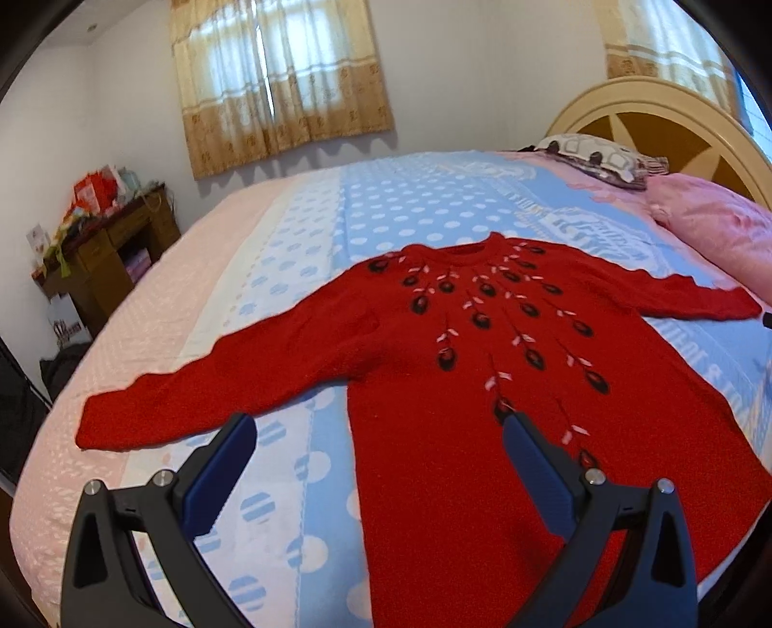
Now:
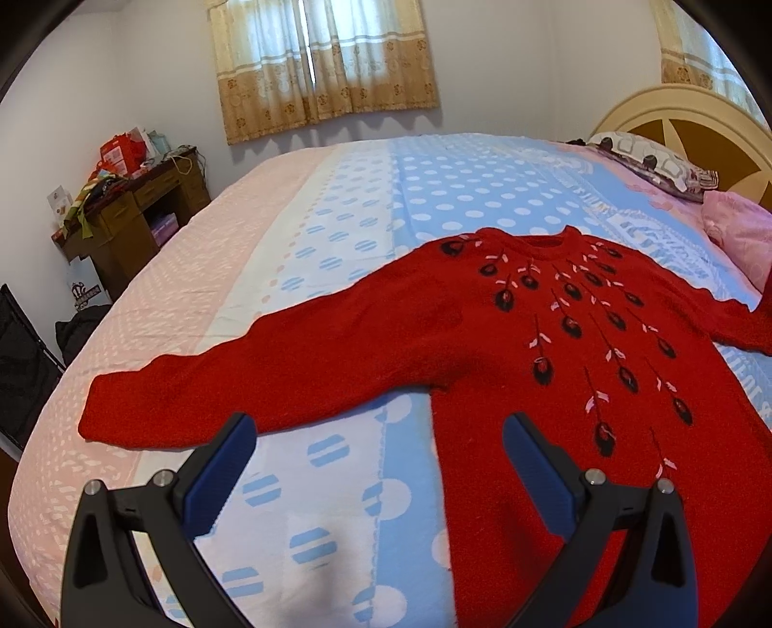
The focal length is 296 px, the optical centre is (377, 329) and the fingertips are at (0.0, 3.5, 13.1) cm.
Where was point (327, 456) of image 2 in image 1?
[269, 438]
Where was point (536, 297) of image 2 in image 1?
[450, 299]
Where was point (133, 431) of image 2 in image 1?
[121, 437]
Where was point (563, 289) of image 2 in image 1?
[478, 289]
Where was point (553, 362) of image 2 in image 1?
[458, 351]
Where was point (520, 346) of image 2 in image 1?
[429, 340]
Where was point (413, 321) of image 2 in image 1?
[340, 330]
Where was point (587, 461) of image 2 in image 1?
[485, 430]
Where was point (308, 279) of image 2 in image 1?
[260, 304]
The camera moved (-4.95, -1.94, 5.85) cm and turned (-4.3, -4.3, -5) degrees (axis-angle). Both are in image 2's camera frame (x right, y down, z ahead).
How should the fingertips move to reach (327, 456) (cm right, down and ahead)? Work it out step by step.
Match in image 1: (269, 438)
Lens distortion: small
Corrected for the turn = (269, 438) rotated by (4.3, 4.3, 5) degrees = (288, 403)
Parallax in y = 403 - 456 = -53 px
Pixels from centre = 403 - 329 = 74 px
Depth = (focal length * move down - pixels from centre * move ahead) / parallax = (296 * (-1.94) - 74 * 5.85) / (-53) = (-574.24 - 432.9) / (-53) = -1007.14 / (-53) = 19.0 cm
Right of the camera ~ -3.5 cm
Down from the camera ~ 8.9 cm
Offset = (right, down, depth) - fingertips = (-3.5, 8.9, 19.0) - (0.0, 3.5, 13.1) = (-3.5, 5.4, 5.9) cm
If I closed now, would that point be between the fingertips? no
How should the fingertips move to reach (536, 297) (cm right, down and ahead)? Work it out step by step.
Match in image 1: (450, 299)
Lens distortion: too large to triangulate
Estimated depth ~ 27.8 cm
Right of the camera ~ 16.8 cm
Down from the camera ~ -3.4 cm
Offset = (right, down, depth) - fingertips = (16.8, -3.4, 27.8) - (0.0, 3.5, 13.1) = (16.8, -6.9, 14.7) cm
If I closed now, would that point be between the fingertips? no
